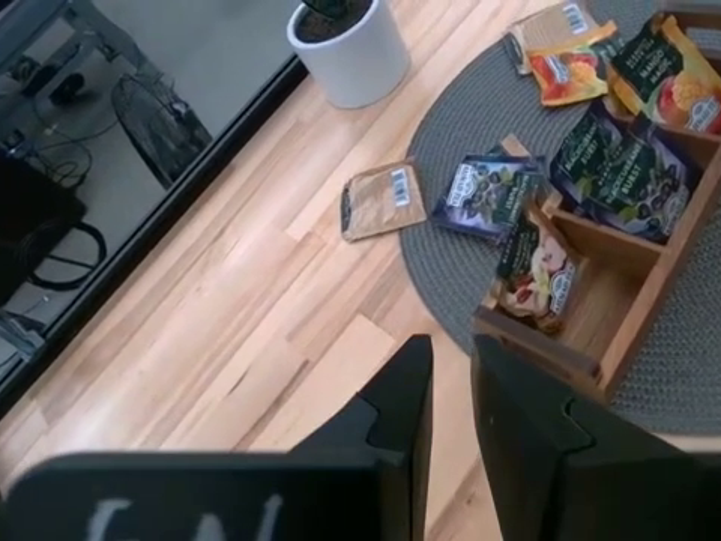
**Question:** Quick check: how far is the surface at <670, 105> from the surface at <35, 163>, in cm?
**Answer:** 275.7 cm

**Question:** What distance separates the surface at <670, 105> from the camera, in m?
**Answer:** 0.285 m

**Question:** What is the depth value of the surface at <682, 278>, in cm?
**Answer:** 27.3 cm

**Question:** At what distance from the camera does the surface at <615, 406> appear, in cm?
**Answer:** 25.9 cm

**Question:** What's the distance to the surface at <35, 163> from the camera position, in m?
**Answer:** 2.416 m

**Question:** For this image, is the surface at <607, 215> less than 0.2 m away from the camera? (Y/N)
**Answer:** N

